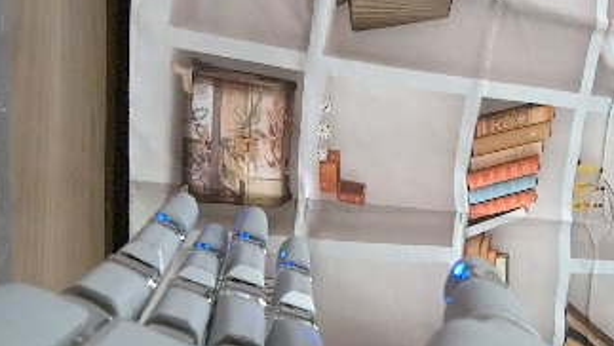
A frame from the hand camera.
Depth reading at the point at 71,242? A rough figure will do.

34 centimetres

When you look at this photo, can you tell me which of the two, the point at 52,179 or the point at 327,244, is positioned farther away from the camera that took it?

the point at 327,244

I need the actual distance from the point at 52,179 to the point at 495,185, not the on-screen one. A rough figure will do.

48 centimetres

Find the distance between the point at 495,185 and the camera. A rough figure will do.

53 centimetres

distance camera the point at 592,322
A rough figure will do.

54 centimetres

